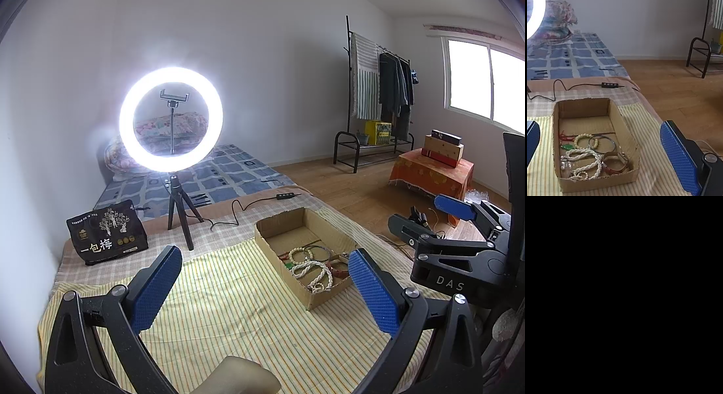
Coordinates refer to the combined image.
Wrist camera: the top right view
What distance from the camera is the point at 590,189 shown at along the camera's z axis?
328 mm

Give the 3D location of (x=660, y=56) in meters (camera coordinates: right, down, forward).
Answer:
(0.435, -0.492, 2.085)

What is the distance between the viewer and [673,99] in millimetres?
1356

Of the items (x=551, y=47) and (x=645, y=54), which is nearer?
(x=551, y=47)

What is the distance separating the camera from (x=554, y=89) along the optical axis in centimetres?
63.1

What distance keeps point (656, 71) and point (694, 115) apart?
0.72 meters

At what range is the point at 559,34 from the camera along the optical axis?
1156 mm

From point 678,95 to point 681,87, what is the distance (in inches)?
6.08

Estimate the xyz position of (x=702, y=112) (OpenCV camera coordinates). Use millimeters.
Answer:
(572, 123, 1218)

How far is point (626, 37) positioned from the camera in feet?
5.99

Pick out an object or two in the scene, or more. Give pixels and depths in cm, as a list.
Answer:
- shallow cardboard box (575,110): 50.3 cm
- jewelry (592,156): 40.0 cm
- wooden floor (675,90): 146.7 cm

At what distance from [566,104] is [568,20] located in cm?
86.0

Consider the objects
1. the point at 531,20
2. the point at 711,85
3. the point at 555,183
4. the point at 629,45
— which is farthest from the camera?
the point at 629,45

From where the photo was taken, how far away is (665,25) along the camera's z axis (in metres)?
1.88

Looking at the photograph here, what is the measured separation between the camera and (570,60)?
97.4cm

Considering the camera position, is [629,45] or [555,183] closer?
[555,183]

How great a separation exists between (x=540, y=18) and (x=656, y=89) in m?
1.15

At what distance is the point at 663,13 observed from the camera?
5.905ft
